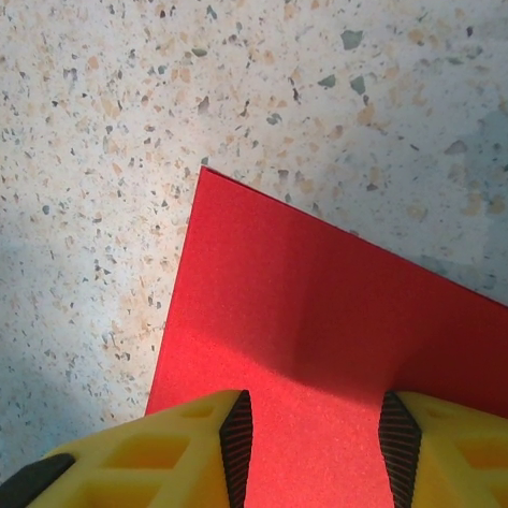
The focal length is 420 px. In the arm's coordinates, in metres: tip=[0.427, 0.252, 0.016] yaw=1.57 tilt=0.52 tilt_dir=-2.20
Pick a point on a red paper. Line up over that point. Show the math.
Red paper: pixel (293, 311)
Where the gripper would land: (330, 397)
Offset right in the picture ≈ -0.009 m
Offset up in the picture ≈ 0.020 m
Picture right, in the arm's axes = (cos(yaw), sin(yaw)) = (cos(1.57), sin(1.57)) = (0.001, 1.000)
Picture up, in the arm's axes = (-sin(yaw), cos(yaw)) = (-1.000, 0.001)
Move = offset right · picture right + offset up · picture up = -0.009 · (0.001, 1.000) + 0.020 · (-1.000, 0.001) = (-0.020, -0.009) m
Goal = tip + move = (0.427, 0.252) + (-0.020, -0.009) = (0.407, 0.243) m
Distance to move = √((-0.020)² + (-0.009)²) = 0.022 m
Lined up before the move (within 0.02 m)? 0.022 ≥ 0.02, so no
